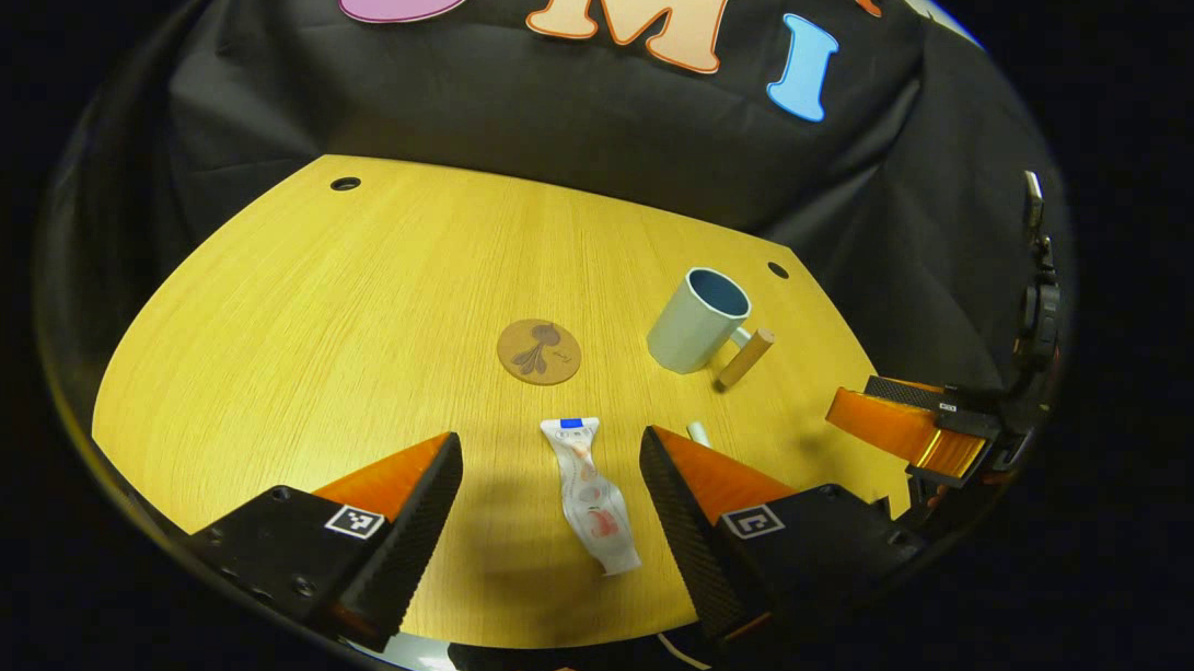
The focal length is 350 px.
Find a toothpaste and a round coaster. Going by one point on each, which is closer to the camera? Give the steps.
Toothpaste: at (595, 510), depth ≈ 21.8 cm
Round coaster: at (537, 348), depth ≈ 34.8 cm
Depths: 21.8 < 34.8
Closer to the camera: toothpaste
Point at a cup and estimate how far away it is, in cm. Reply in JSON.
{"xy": [708, 308], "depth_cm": 29.8}
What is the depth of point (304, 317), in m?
0.302
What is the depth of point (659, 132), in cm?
58.6
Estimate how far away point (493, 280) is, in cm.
42.1
